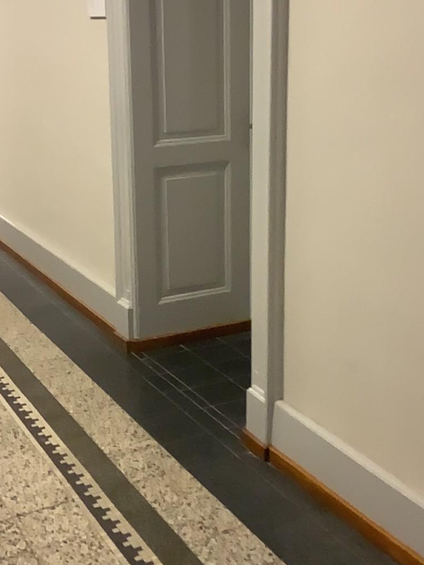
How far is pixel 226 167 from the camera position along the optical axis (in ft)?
13.6

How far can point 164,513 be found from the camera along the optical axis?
108 inches

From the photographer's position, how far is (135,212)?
13.0 ft

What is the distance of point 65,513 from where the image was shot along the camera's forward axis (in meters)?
2.75

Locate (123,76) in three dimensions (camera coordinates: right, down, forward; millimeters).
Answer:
(-389, -904, 3797)

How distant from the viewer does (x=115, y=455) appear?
10.2ft

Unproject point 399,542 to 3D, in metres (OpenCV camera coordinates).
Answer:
(0.53, 0.74, 2.52)

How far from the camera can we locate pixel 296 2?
8.64 feet

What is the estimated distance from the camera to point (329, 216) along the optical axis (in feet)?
8.71

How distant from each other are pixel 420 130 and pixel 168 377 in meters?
1.92

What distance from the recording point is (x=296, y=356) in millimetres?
2940

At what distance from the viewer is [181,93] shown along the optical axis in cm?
393

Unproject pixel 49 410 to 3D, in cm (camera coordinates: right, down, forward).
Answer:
(-64, 50, 347)

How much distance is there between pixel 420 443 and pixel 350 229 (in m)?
0.64
